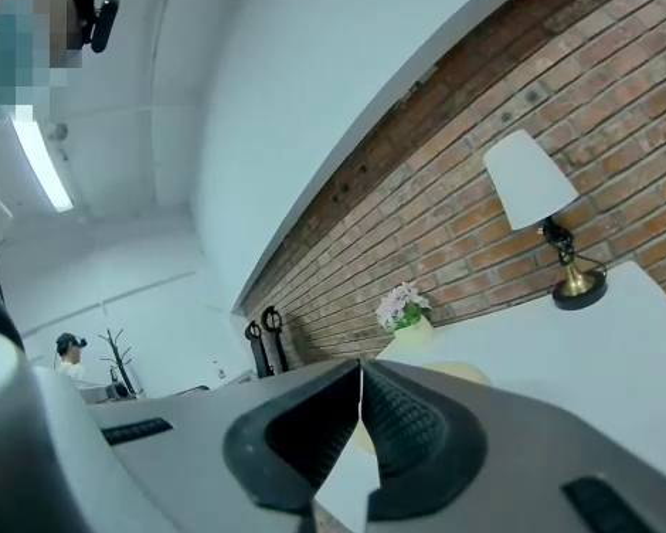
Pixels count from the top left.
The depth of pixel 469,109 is 42 cm.
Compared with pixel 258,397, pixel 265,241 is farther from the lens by 113 cm.
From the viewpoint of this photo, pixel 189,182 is 252 cm away.
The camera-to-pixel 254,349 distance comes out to 218 cm.
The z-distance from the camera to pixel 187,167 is 228 cm.
